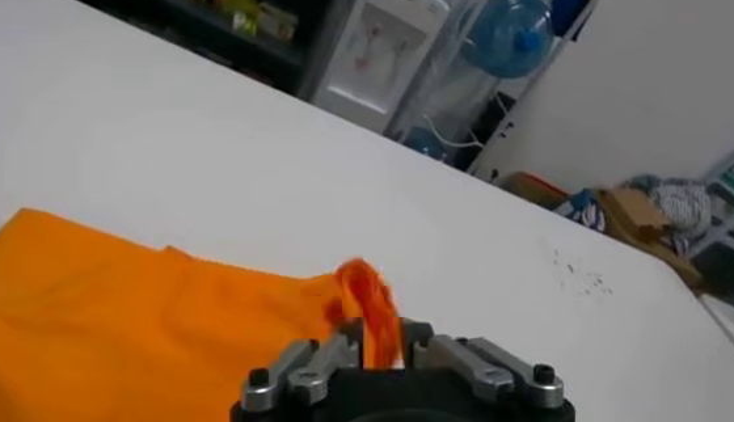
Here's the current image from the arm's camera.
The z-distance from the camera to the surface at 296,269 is 37 cm.
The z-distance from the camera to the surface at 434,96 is 202 cm.
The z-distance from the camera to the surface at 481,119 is 198 cm.
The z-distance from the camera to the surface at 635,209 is 210 cm.
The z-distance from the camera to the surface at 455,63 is 194 cm.
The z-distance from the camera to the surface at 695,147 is 219 cm.
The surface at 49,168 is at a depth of 33 cm.
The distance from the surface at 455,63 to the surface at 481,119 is 28 cm.
